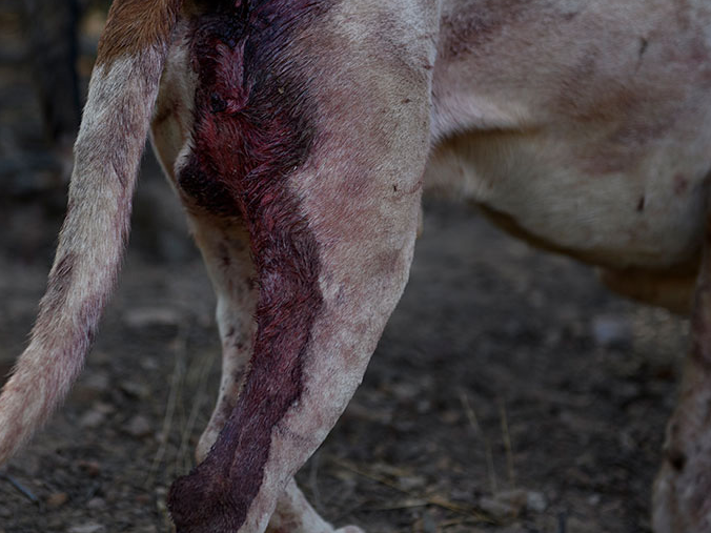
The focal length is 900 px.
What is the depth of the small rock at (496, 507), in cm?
271.7
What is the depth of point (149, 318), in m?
3.945
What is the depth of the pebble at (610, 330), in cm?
404.3
